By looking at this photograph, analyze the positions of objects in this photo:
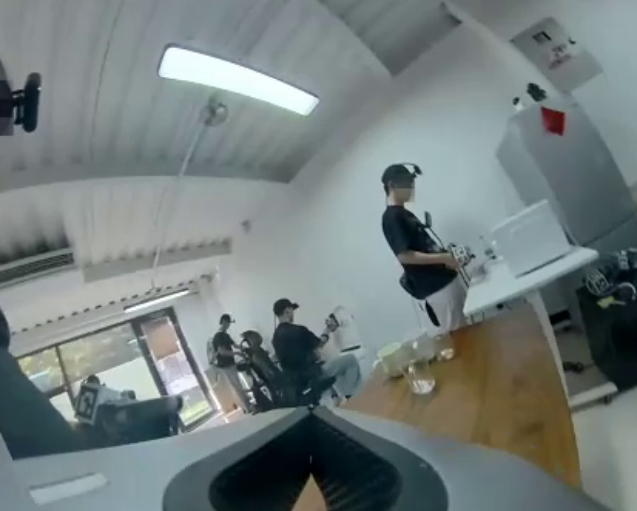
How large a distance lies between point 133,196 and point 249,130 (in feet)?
4.540

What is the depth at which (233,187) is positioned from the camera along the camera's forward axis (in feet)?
9.562

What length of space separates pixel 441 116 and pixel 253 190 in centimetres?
244.0

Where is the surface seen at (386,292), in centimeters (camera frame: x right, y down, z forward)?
(71.8, 37.9, 237.6)

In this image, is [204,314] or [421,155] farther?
[204,314]

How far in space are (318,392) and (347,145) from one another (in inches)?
99.08

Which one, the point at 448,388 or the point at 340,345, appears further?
the point at 340,345

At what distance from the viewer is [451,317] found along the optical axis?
1378 mm

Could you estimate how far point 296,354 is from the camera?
74.86 inches

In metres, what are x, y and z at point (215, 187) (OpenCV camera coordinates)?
(-1.268, -0.868, 2.734)

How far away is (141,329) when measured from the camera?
3.788 meters

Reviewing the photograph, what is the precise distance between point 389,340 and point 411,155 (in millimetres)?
1901

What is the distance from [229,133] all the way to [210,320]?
381.8cm

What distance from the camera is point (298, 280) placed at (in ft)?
10.322

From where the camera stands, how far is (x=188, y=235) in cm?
328.7

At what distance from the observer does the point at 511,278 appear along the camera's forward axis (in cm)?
95.9

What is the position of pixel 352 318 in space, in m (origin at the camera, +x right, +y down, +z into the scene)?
(0.394, 0.719, 2.576)

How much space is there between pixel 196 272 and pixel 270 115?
11.467 feet

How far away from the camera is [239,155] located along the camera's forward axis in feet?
8.110

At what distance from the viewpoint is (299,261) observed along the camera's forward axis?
309.8 cm

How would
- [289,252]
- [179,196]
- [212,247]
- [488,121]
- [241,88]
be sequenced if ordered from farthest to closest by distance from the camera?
[212,247]
[289,252]
[179,196]
[488,121]
[241,88]

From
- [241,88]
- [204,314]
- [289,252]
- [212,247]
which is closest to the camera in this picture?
[241,88]

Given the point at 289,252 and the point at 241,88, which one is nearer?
the point at 241,88
